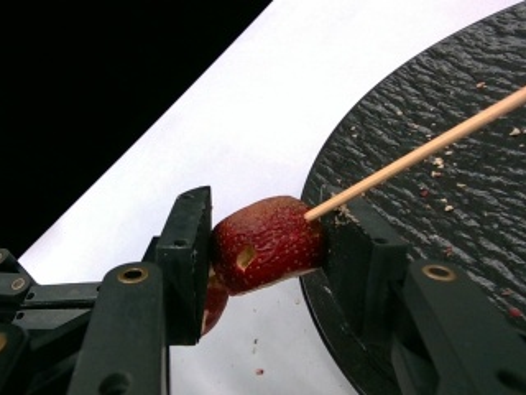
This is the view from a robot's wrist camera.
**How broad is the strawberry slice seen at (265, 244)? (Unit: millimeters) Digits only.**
30

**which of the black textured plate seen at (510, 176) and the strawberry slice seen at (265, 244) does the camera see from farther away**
black textured plate

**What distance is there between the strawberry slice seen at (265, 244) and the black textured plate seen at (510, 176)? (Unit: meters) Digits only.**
0.109

